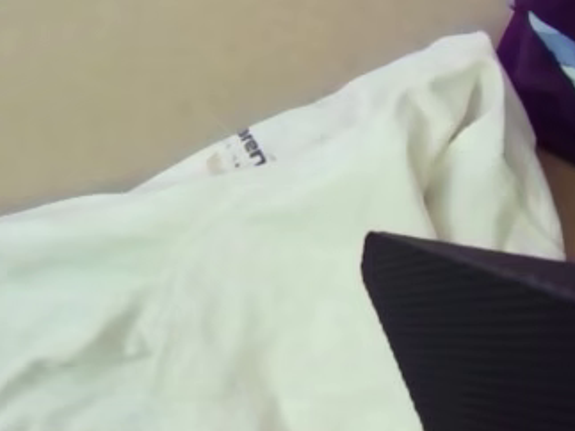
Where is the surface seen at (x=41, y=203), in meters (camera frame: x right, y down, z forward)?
(-0.172, -0.005, 0.408)

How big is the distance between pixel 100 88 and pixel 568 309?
1.318 feet

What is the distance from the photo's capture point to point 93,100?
0.414 m

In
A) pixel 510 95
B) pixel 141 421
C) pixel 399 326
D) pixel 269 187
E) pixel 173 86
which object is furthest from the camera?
pixel 173 86

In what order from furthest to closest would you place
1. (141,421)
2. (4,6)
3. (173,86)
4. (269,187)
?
(4,6), (173,86), (141,421), (269,187)

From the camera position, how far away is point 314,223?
10.80 inches

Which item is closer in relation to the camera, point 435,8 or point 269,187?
point 269,187

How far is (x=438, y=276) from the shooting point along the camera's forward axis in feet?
0.298

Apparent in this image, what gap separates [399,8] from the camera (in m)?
0.359

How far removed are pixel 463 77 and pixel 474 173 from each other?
0.042 m

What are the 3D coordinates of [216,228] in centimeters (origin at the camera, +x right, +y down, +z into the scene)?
(-3.4, 0.7, 29.9)

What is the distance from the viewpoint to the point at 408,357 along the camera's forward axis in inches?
4.02

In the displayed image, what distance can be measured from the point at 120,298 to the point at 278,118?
133 millimetres

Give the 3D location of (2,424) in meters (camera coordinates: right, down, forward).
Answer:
(-0.177, 0.146, 0.355)

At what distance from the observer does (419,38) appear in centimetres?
35.1

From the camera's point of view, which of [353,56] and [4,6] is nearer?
[353,56]

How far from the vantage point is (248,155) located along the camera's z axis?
1.070ft

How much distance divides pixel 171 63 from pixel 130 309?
17.3 cm

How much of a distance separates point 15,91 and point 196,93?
16.2 centimetres

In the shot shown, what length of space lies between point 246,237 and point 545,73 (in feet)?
0.530

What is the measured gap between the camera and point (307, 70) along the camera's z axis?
369mm

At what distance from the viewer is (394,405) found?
0.897 feet

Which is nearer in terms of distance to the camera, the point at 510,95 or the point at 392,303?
the point at 392,303
